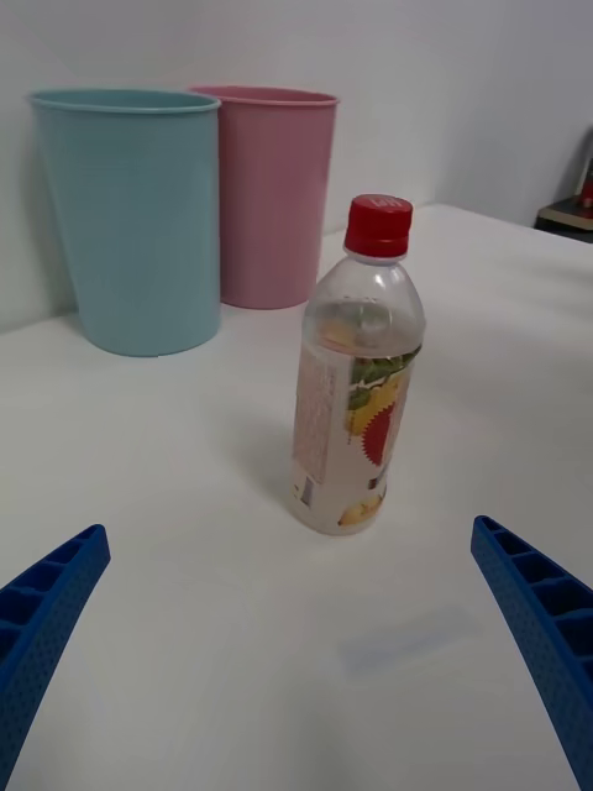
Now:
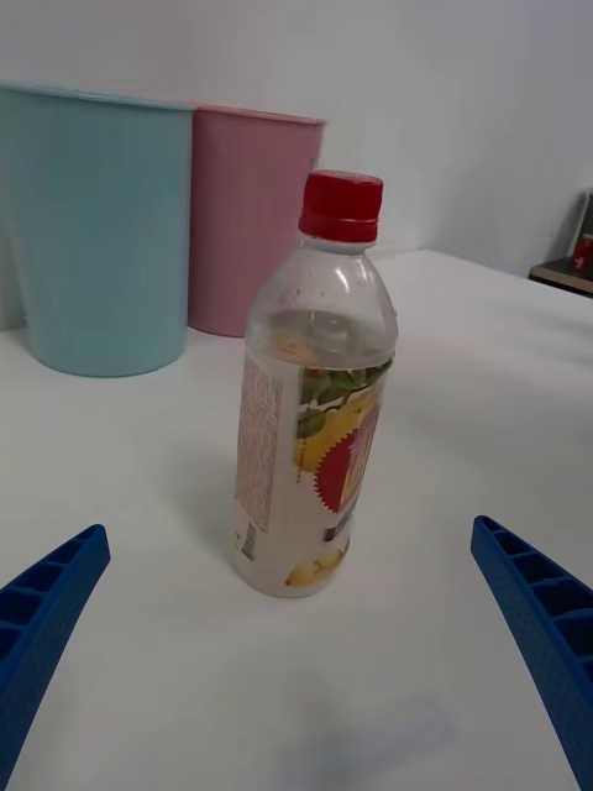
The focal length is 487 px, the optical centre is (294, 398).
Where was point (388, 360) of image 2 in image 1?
[418, 345]
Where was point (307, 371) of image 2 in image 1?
[356, 359]
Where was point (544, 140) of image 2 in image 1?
[550, 78]
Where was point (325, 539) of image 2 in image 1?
[369, 487]
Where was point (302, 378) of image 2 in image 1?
[352, 365]
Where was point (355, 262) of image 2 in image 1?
[390, 272]
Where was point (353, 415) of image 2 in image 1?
[392, 390]
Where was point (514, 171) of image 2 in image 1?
[520, 114]
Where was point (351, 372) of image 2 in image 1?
[390, 359]
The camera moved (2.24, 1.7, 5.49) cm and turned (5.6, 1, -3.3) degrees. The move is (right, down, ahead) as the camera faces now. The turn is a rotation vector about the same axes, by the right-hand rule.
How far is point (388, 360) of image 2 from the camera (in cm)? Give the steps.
Match in image 1: (418, 345)
Lens distortion: small
With the camera's turn undone = (418, 345) rotated by (-5.6, -1, 3.3) degrees = (410, 400)
Shift in y = 400 - 360 = 40 px
Pixels from centre = 400 - 398 = 2 px
Depth = (focal length · move down - pixels from centre · move ahead) / shift = (487 · 1.7 - 2 · 5.49) / 40 = (827.9 - 10.98) / 40 = 816.92 / 40 = 20.4 cm
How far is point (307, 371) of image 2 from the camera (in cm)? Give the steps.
Match in image 1: (356, 359)
Lens distortion: small
With the camera's turn undone = (356, 359) rotated by (-5.6, -1, 3.3) degrees = (348, 410)
Shift in x = 348 - 307 = 41 px
Pixels from centre = 348 - 294 = 54 px
Depth = (focal length · move right - pixels from centre · move ahead) / shift = (487 · 2.24 - 54 · 5.49) / 41 = (1090.88 - 296.46) / 41 = 794.42 / 41 = 19.4 cm
